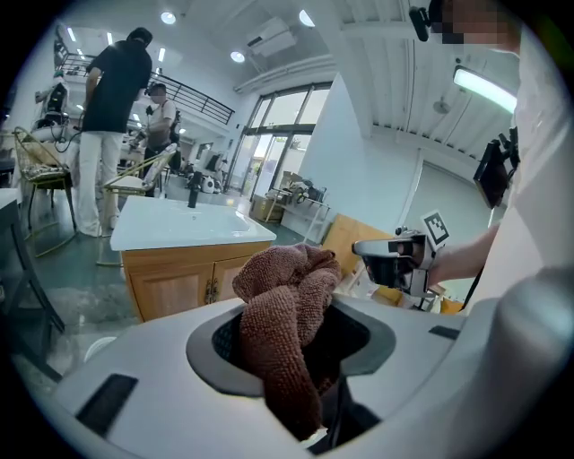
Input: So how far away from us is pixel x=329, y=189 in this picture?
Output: 102.5 inches
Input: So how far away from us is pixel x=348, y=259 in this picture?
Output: 91.0 inches
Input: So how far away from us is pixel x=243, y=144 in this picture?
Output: 161.6 inches
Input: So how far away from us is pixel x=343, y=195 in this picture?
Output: 96.8 inches
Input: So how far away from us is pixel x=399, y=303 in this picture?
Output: 67.3 inches
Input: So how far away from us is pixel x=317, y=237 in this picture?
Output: 99.7 inches
